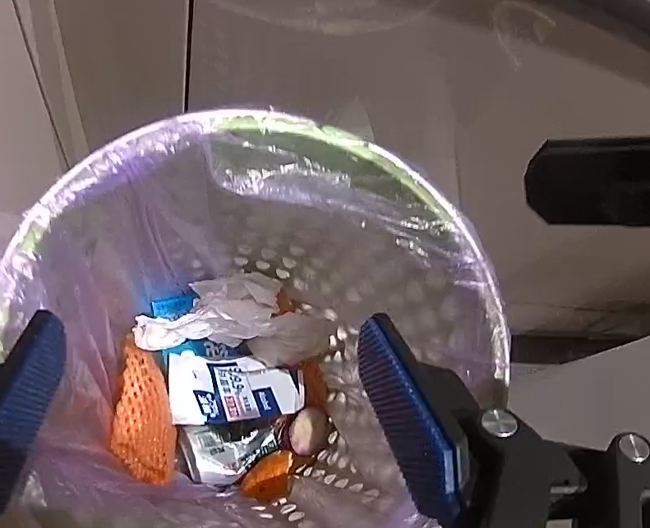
<question>What is the depth value of pixel x=617, y=305? Roughly is fine.</question>
<answer>33 inches</answer>
<question>Depth ordering question: pixel x=241, y=414 in front of pixel x=525, y=95 relative to the camera? Reply YES or NO.</question>
<answer>NO</answer>
<question>From this vantage point, how far off is pixel x=572, y=496? Roughly is fine.</question>
<answer>3 inches</answer>
<question>Give me the range from the camera to pixel x=587, y=313. Roughly is fine.</question>
<answer>34 inches</answer>
<question>Give the depth of pixel x=187, y=417 relative to the camera. Roughly is fine.</question>
<answer>15 inches</answer>
